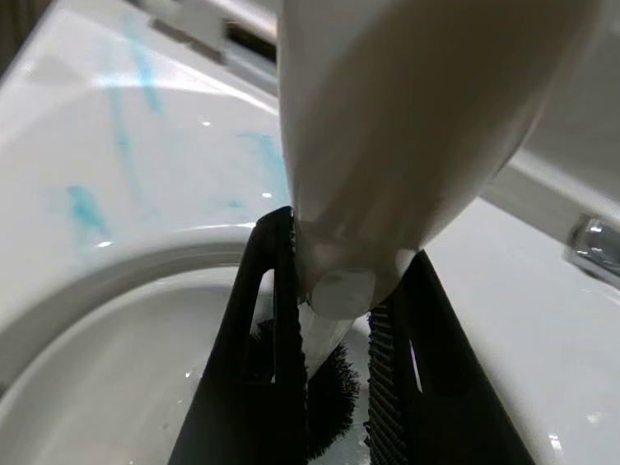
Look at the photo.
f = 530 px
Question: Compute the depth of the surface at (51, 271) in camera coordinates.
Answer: 21.8 centimetres.

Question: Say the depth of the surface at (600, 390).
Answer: 22.6 centimetres.

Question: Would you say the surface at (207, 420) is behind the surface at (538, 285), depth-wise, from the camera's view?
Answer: No.

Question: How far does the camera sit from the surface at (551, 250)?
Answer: 23.6 centimetres.

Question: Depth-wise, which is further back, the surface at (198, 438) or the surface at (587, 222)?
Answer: The surface at (587, 222).

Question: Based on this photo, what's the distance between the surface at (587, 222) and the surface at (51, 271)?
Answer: 21.8 centimetres.

